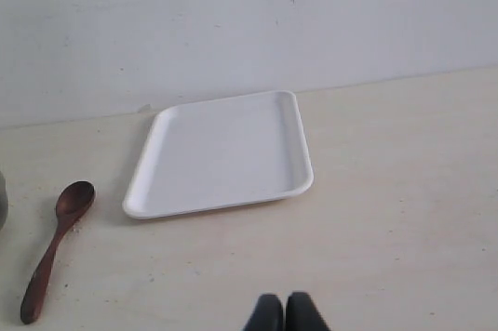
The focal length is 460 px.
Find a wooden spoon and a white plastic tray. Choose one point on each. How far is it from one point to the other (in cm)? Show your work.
Wooden spoon: at (76, 199), depth ≈ 49.0 cm
White plastic tray: at (217, 153), depth ≈ 54.3 cm
Gap in the image plane ≈ 15.1 cm
Depth gap = 54.3 - 49.0 = 5.3 cm
Total distance = √(gap in the image plane² + depth gap²) = √(15.1² + 5.3²) = 16.0 cm
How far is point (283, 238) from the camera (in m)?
0.408
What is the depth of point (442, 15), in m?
0.601
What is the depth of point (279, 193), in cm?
44.9
